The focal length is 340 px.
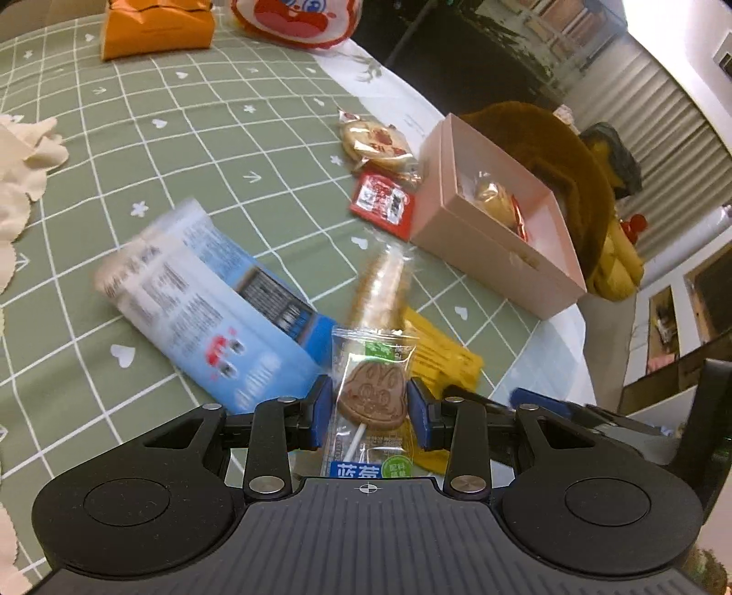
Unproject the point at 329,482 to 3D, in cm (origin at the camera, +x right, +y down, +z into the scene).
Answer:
(-0.7, 3.6, 6.2)

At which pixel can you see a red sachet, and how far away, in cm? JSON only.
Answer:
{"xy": [384, 202], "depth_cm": 32.2}

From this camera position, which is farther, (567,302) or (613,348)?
(613,348)

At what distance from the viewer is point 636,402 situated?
69.92 inches

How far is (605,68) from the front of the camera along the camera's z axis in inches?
110.51

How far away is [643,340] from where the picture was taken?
7.790ft

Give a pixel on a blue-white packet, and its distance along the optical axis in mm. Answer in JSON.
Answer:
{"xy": [214, 302], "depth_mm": 178}

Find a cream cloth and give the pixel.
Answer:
(23, 174)

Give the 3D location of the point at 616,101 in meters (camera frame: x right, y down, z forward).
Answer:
(3.236, -2.606, 2.953)

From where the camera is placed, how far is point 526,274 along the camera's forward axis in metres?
0.321

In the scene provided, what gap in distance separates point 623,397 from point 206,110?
282.2 centimetres

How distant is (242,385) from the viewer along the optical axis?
0.170 m

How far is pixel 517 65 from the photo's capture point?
1.507 metres

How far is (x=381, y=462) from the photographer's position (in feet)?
0.437

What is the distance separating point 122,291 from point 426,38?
2.480m

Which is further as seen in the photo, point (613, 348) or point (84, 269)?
point (613, 348)

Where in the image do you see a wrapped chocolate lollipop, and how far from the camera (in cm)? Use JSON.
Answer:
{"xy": [372, 395], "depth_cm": 14.4}

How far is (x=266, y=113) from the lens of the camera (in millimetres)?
319

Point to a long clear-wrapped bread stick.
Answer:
(379, 288)

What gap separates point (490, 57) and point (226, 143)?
208.1 cm

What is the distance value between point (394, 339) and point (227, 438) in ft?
0.311

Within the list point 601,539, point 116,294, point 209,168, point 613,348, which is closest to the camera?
point 601,539

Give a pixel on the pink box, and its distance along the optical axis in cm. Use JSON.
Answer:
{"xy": [498, 229], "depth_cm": 28.6}
